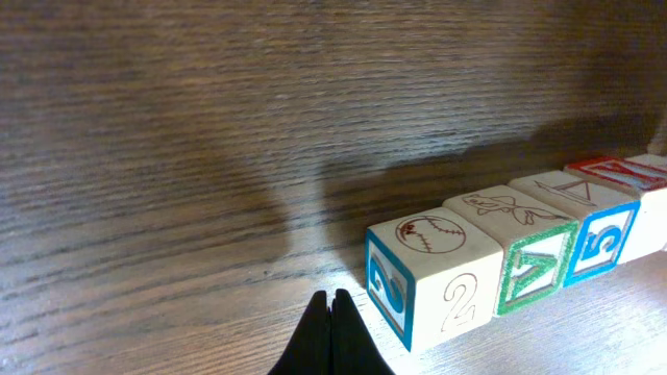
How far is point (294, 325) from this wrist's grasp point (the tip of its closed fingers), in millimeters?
30

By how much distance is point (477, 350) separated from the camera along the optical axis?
0.560ft

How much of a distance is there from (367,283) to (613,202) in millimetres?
85

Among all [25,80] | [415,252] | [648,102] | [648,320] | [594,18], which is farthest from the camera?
[648,320]

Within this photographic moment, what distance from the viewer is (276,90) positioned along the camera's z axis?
8.6 centimetres

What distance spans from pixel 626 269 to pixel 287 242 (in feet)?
0.701

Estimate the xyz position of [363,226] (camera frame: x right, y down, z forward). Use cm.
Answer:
(1.0, 1.3, 11.3)

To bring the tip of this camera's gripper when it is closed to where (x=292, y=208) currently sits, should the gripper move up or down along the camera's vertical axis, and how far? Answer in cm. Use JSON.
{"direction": "up", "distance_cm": 2.8}

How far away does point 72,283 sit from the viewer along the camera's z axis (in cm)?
8.5

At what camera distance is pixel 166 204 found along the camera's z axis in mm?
87

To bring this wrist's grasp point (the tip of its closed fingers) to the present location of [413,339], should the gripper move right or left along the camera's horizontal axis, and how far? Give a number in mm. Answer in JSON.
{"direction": "right", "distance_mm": 23}

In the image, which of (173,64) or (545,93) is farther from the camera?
(545,93)

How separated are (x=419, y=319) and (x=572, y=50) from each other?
0.108 metres

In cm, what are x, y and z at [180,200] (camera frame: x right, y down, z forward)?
(-4.0, 0.3, 8.8)

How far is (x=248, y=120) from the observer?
86 millimetres

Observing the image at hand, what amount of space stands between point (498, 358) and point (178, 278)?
0.567 ft

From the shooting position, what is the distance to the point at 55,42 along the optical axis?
0.219ft

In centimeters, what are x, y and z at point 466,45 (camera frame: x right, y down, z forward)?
(4.0, -4.3, 10.2)

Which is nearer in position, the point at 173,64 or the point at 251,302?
the point at 173,64

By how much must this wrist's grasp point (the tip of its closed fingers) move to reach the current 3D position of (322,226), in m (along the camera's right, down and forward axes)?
(-0.003, -0.022, 0.012)

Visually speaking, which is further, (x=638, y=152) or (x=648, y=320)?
(x=648, y=320)

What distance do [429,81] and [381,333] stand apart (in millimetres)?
99

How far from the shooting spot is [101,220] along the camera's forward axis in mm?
82

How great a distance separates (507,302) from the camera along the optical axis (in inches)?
4.09

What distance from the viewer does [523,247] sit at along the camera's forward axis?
3.82 inches

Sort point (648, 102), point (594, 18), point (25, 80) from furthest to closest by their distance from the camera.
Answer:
1. point (648, 102)
2. point (594, 18)
3. point (25, 80)
